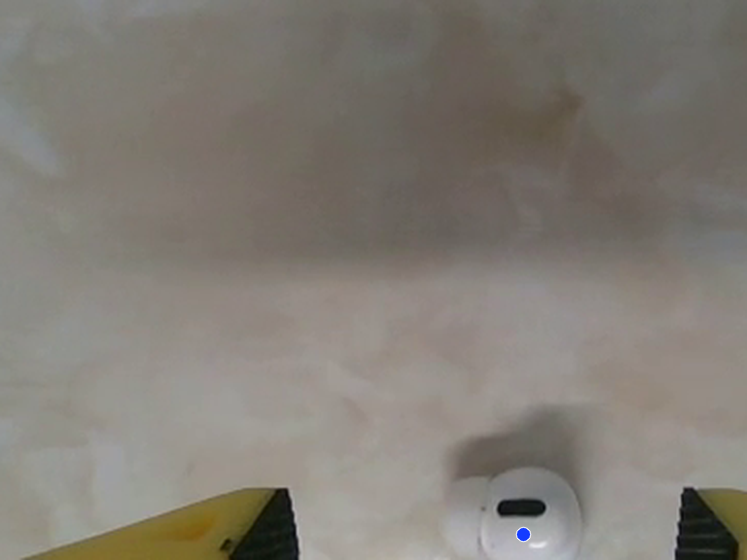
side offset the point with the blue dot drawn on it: Right by 0.5 centimetres.
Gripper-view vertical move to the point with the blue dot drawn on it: Down.
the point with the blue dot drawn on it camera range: 12.3 centimetres.
